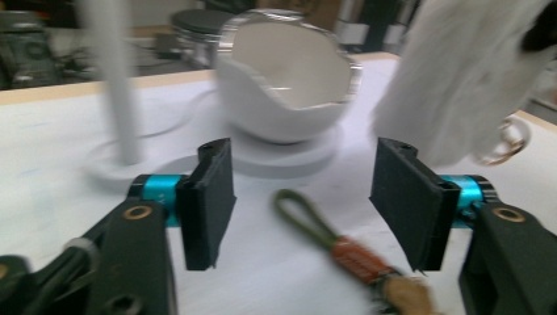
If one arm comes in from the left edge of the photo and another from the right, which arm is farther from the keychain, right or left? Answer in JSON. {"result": "left"}
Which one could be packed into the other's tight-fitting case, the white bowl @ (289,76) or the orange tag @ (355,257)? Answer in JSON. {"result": "the orange tag"}
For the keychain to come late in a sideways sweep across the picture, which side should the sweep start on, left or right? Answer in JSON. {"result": "left"}
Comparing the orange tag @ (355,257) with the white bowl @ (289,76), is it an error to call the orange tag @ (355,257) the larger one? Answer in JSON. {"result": "yes"}
